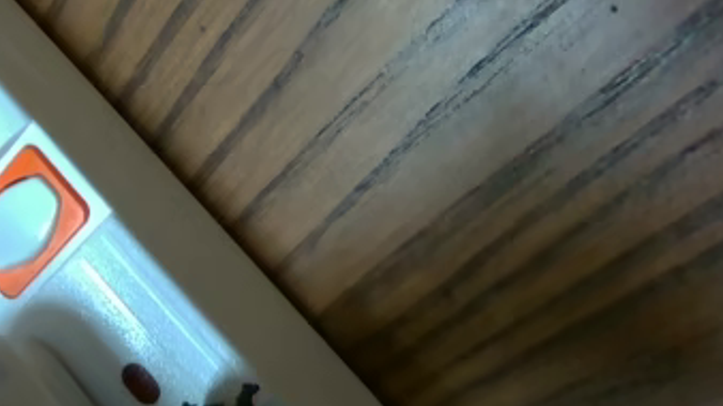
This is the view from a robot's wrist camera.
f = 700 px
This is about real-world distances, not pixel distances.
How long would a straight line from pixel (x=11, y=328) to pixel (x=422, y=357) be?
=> 66 mm.
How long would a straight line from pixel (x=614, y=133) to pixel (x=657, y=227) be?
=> 13 mm.
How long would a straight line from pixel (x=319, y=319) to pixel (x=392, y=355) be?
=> 13 mm.
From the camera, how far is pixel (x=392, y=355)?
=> 112 mm.
